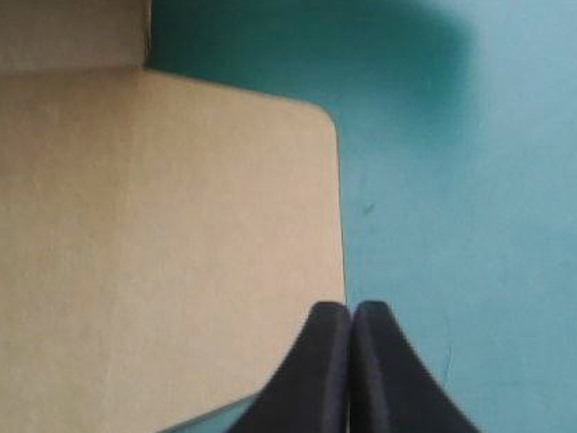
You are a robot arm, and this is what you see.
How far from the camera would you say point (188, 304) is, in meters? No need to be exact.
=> 0.29 meters.
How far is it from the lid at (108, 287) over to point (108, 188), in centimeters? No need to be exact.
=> 5 centimeters.
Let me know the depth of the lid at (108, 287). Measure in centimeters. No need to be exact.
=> 30 centimeters.
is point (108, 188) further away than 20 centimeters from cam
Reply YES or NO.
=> YES.
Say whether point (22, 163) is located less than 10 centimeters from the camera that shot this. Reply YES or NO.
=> NO.
